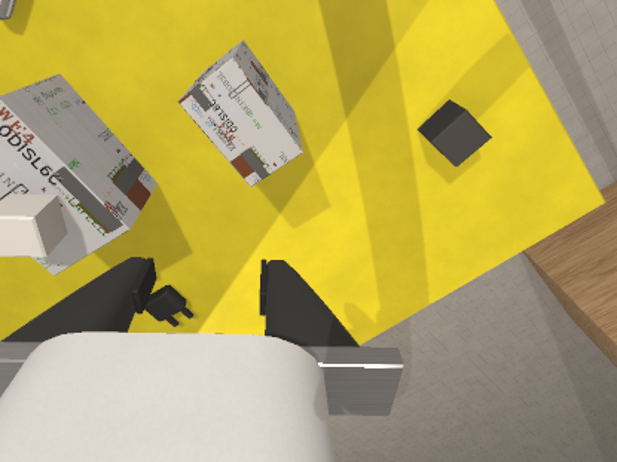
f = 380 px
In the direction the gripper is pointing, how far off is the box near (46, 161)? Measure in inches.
Approximately 5 in
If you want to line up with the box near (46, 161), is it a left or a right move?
Left
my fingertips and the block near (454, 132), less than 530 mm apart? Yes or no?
Yes
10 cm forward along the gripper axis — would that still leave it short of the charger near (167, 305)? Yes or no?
Yes
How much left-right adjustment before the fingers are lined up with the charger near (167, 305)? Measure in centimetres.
9 cm left
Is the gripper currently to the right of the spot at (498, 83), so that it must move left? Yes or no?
No
